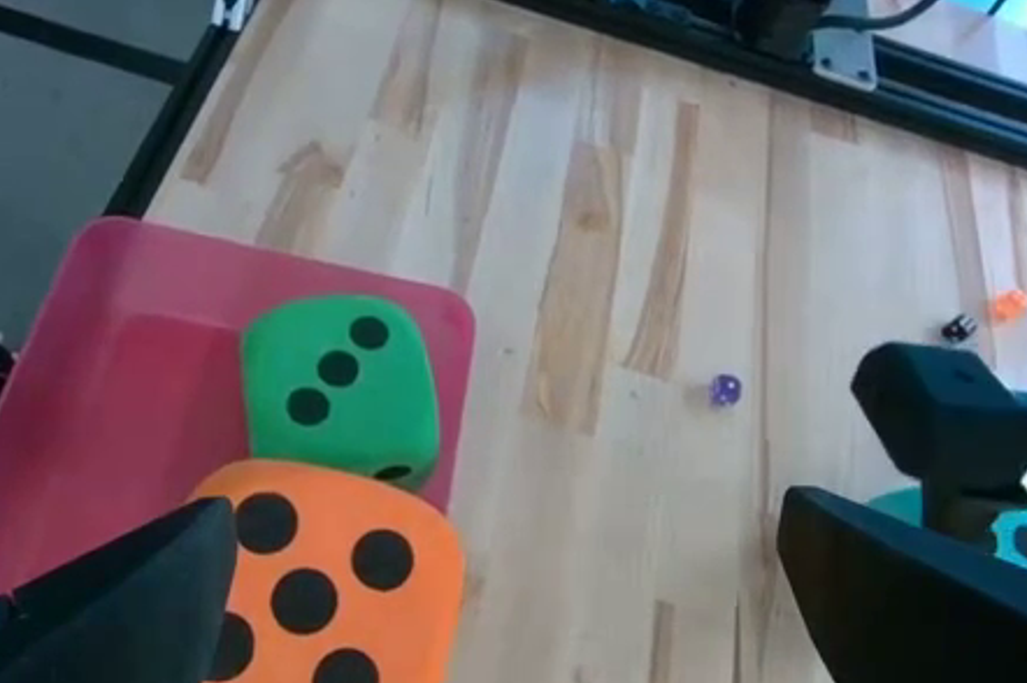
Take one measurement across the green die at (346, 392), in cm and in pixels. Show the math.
Actual size ≈ 7.6 cm
Edges: (247, 392), (435, 392)
Size in the image = 435 − 247 = 188 px
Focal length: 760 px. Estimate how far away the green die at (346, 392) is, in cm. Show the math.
Depth = focal length × actual size / size in the image = 760 × 7.6 / 188 = 30.7 cm
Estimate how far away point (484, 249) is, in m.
0.456
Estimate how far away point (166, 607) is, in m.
0.086
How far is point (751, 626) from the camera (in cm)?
38.6
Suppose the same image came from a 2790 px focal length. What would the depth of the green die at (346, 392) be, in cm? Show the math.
Depth = focal length × actual size / size in the image = 2790 × 7.6 / 188 = 112.8 cm
